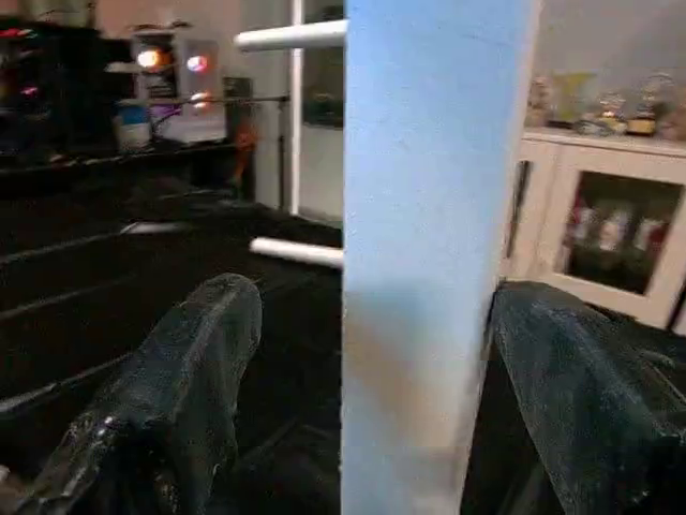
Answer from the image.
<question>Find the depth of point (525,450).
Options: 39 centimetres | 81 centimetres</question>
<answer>39 centimetres</answer>
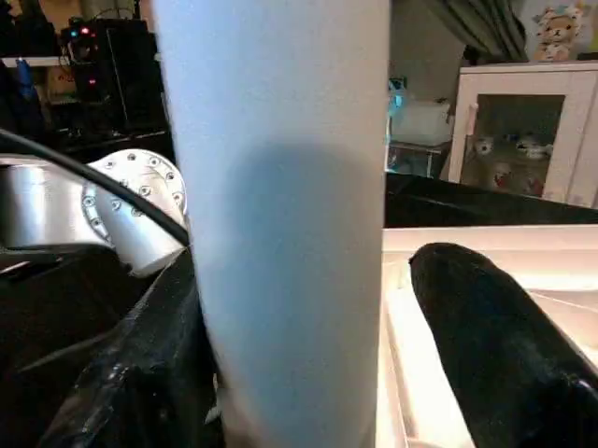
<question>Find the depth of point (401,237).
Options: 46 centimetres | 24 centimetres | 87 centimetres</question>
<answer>46 centimetres</answer>
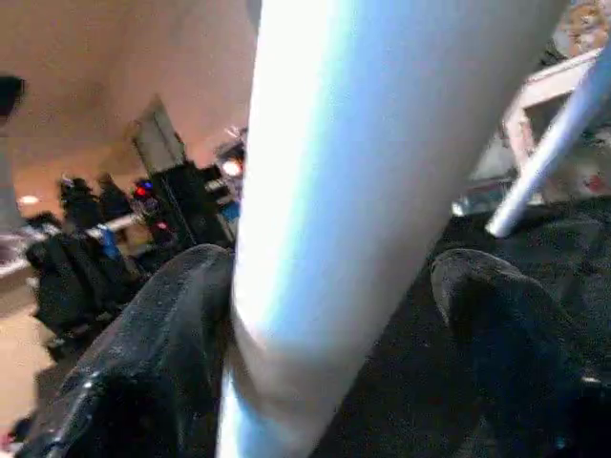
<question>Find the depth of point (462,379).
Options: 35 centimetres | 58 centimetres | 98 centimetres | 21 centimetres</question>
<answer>35 centimetres</answer>
